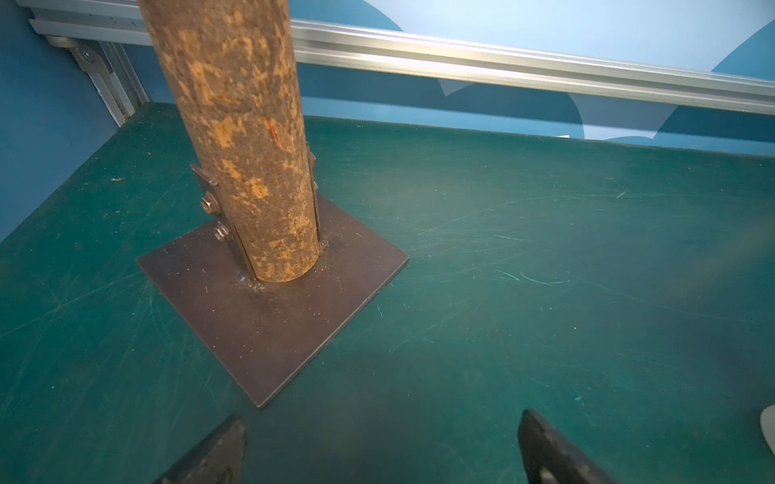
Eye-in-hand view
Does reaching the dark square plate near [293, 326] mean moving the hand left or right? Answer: Left
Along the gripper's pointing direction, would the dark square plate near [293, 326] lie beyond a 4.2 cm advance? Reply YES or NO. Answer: YES
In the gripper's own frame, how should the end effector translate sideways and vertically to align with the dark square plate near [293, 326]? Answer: Left by 5.8 cm, then down by 2.9 cm
